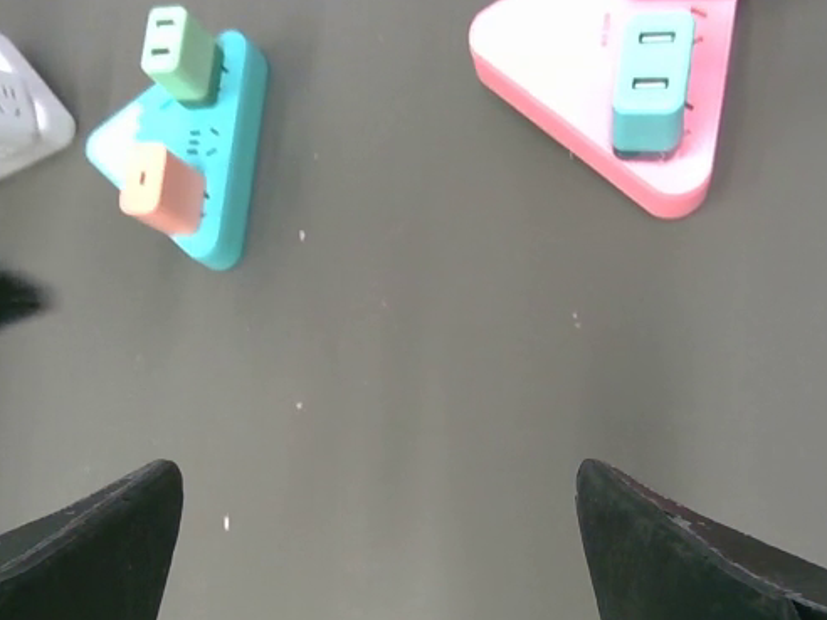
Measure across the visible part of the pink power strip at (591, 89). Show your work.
Actual size ≈ 11.6 cm
Edge pixels: (477, 73), (722, 108)
Apparent size = sqrt((722 - 477)^2 + (108 - 73)^2) = 247 px
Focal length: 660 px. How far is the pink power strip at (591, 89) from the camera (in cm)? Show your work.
Depth = focal length * actual size / apparent size = 660 * 11.6 / 247 = 31.0 cm
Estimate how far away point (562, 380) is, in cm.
32.2
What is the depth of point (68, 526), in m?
0.101
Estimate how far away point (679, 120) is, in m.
0.248
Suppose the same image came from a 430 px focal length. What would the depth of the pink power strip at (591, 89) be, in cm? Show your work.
Depth = focal length * actual size / apparent size = 430 * 11.6 / 247 = 20.2 cm
